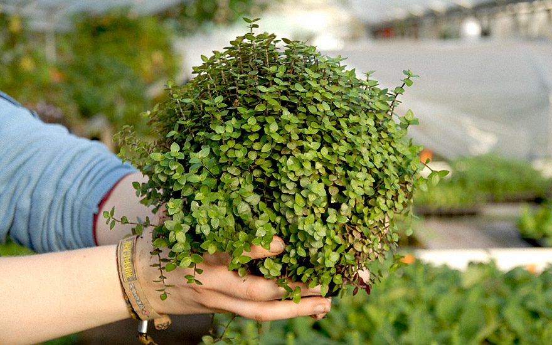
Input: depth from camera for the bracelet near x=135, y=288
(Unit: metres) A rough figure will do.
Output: 0.56
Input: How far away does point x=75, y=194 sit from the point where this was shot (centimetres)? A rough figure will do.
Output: 69
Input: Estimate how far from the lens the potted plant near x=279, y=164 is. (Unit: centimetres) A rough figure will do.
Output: 51
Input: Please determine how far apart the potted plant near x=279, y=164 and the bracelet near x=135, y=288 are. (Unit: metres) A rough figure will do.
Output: 0.17
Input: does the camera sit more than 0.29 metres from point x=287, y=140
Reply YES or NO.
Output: YES
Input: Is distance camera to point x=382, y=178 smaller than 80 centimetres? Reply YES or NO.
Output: YES
